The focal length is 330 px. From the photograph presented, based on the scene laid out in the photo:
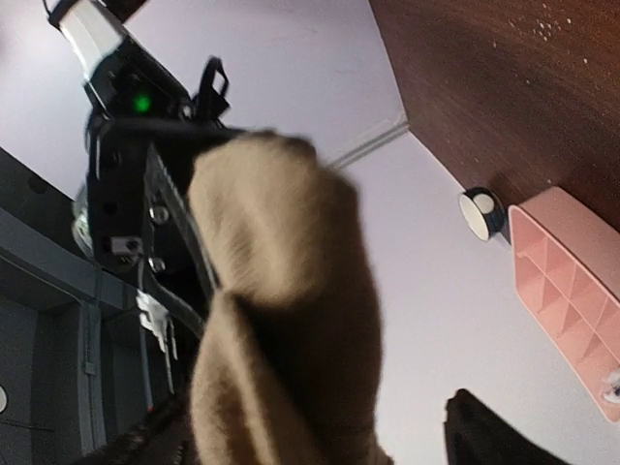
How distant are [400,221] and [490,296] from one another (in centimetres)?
30.1

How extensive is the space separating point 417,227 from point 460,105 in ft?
1.15

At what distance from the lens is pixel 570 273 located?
14.98 inches

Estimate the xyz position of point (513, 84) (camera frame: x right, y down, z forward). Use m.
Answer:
(0.257, -0.207, 0.342)

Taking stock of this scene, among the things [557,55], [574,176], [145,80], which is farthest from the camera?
[574,176]

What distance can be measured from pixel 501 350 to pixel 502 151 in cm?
40.1

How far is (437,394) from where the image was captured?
23.60 inches

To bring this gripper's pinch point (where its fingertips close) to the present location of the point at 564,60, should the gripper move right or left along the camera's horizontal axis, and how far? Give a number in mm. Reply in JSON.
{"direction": "right", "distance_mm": 252}

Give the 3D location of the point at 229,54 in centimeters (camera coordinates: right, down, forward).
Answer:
(-20.7, -43.4, 65.2)

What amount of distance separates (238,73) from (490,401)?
0.92m

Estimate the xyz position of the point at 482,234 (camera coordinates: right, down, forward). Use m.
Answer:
(0.344, -0.016, 0.625)

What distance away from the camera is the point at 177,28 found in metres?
0.55

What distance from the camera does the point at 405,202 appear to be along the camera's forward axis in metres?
0.84

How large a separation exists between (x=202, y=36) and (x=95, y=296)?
119.83 inches

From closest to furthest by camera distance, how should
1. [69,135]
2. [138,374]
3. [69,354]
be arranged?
[69,135], [69,354], [138,374]

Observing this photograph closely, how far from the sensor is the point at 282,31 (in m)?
0.65

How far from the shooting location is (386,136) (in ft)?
3.22

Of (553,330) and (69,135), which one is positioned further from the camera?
(69,135)

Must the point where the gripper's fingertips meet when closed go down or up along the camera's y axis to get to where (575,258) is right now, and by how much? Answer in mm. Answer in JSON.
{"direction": "up", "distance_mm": 36}

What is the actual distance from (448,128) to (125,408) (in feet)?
11.93

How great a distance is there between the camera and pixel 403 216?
0.83 metres

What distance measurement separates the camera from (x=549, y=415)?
47.9 centimetres

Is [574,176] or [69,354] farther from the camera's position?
[69,354]

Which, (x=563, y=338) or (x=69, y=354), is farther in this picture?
(x=69, y=354)

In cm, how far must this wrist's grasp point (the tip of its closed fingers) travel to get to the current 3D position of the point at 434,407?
62.3

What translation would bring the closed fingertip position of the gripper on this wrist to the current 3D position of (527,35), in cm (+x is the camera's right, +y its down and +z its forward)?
(23.1, -28.3, 16.8)

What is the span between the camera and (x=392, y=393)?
0.64m
